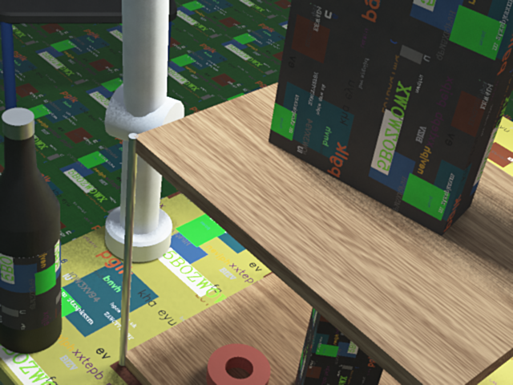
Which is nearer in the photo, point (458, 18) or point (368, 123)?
point (458, 18)

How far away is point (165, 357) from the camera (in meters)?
1.01

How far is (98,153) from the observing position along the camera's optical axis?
8.017ft

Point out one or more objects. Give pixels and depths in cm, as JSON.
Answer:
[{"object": "bottle", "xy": [27, 244], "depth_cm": 90.8}]

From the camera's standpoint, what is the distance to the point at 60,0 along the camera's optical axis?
2138 millimetres

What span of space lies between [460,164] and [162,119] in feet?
1.35

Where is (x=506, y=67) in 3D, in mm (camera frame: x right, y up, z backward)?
(190, 95, -674)

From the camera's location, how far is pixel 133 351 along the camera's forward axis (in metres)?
1.01

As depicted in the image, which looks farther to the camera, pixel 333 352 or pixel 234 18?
pixel 234 18

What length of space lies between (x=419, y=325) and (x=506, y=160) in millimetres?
829

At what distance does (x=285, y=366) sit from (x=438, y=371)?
0.40 metres

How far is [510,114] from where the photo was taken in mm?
2878

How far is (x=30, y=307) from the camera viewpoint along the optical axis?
966mm

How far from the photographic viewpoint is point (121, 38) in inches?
115.99

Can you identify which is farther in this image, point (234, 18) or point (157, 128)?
point (234, 18)

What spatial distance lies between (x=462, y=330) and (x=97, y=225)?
5.357ft

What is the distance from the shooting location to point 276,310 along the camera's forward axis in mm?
1091

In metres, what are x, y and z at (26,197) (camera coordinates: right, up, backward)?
(-0.230, -0.005, -0.888)
